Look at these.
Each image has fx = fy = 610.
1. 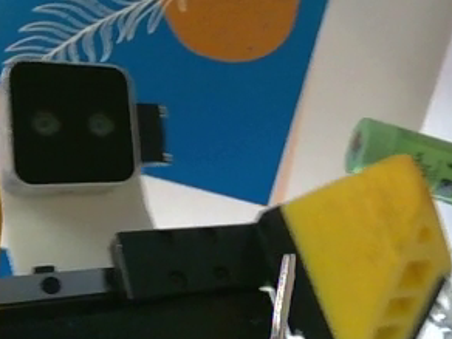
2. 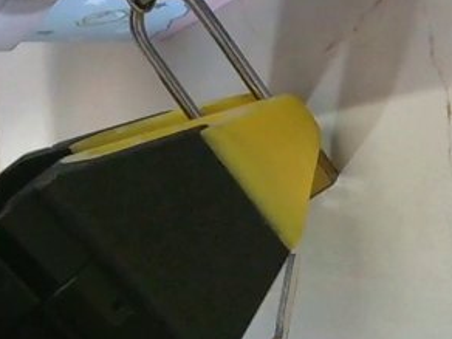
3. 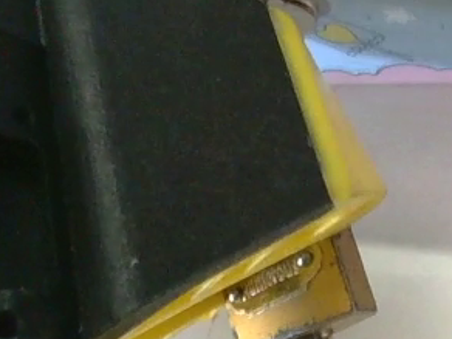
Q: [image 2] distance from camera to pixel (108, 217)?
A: 12.9 centimetres
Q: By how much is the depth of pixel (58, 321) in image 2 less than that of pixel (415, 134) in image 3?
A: 2.7 centimetres
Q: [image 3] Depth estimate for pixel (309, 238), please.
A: 9.1 centimetres
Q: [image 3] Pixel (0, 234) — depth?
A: 6.7 centimetres
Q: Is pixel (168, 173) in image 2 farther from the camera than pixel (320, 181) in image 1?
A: no
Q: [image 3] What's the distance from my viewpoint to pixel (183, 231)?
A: 6.8 centimetres
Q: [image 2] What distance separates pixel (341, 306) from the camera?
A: 18.0 centimetres
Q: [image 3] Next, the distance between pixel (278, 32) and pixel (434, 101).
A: 7.8 centimetres
